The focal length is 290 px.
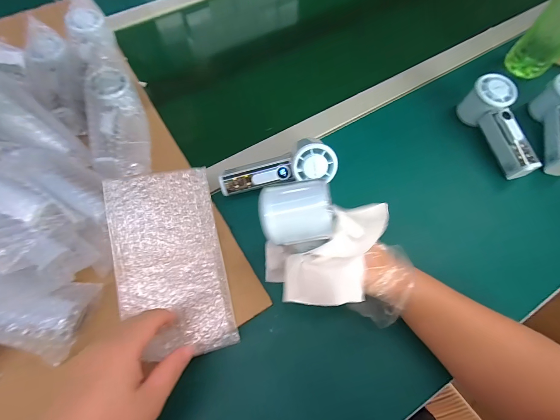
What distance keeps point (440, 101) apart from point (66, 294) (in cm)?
59.8

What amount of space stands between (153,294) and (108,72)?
31.9 centimetres

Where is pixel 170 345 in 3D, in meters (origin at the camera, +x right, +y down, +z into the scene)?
(-0.114, 0.141, 0.304)

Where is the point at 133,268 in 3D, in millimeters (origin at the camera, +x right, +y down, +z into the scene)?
(-167, 67, 332)

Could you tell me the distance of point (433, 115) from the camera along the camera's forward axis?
49.9 cm

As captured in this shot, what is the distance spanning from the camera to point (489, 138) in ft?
1.420

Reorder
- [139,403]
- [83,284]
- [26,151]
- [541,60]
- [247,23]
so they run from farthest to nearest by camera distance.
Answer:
[247,23] > [541,60] > [26,151] > [83,284] > [139,403]

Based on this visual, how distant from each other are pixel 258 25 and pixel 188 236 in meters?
0.756

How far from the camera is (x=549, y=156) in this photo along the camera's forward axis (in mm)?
426

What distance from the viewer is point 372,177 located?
1.931ft

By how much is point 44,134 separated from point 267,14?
2.329ft

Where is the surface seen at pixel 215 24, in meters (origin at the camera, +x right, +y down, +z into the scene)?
(-0.176, -0.510, 0.796)

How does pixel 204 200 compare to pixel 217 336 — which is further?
pixel 204 200

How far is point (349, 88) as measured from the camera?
55.75 inches

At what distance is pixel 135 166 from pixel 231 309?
210 mm

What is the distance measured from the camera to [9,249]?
27.7 centimetres

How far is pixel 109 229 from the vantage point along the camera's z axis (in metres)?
0.331

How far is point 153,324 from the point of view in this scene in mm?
266

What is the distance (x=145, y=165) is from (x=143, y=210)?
6.0cm

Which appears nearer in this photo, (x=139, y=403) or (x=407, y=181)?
(x=139, y=403)

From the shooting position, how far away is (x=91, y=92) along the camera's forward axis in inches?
16.04

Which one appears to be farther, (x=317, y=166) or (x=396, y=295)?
(x=317, y=166)

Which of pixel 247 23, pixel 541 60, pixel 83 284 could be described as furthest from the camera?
pixel 247 23
